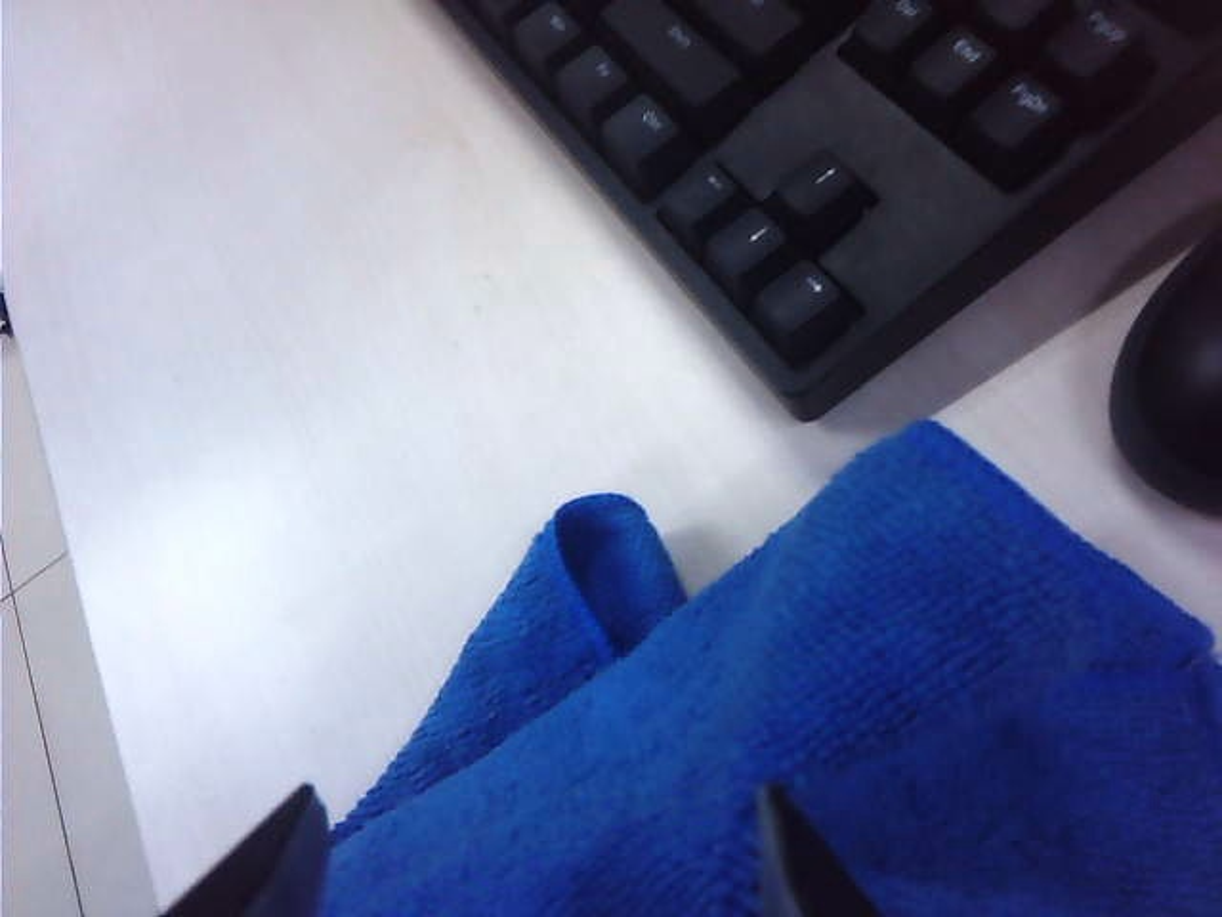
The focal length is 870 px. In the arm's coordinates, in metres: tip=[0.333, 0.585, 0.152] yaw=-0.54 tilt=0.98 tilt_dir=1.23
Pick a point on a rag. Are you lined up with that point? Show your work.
Rag: pixel (860, 705)
Where the gripper would land if lowered vertically: (726, 814)
Offset right in the image ≈ 0.034 m
Offset up in the image ≈ 0.012 m
Image right, in the arm's axes = (cos(yaw), sin(yaw)) = (cos(-0.54), sin(-0.54)) = (0.858, -0.514)
Image up, in the arm's axes = (-sin(yaw), cos(yaw)) = (0.514, 0.858)
Move = offset right · image right + offset up · image up = 0.034 · (0.858, -0.514) + 0.012 · (0.514, 0.858) = (0.035, -0.007) m
Goal = tip + move = (0.333, 0.585) + (0.035, -0.007) = (0.368, 0.578) m
Length of the move = √(0.035² + (-0.007)²) = 0.036 m
Lined up (within 0.02 m)? 0.036 ≥ 0.02, so no
